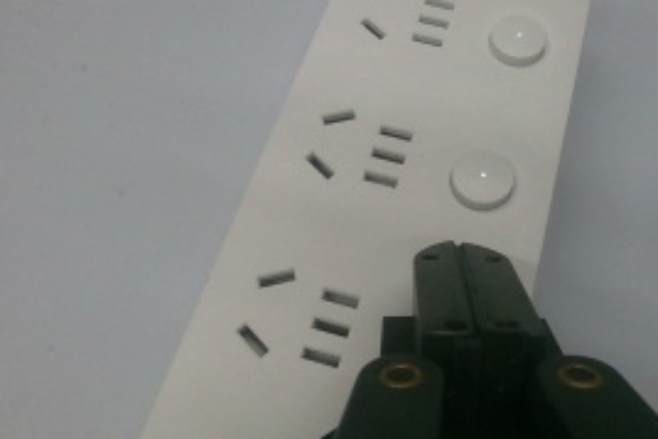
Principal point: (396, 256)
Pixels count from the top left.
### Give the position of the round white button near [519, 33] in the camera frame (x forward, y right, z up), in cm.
(13.5, 3.1, 5.7)

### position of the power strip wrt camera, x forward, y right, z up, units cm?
(12.3, 0.3, 2.3)

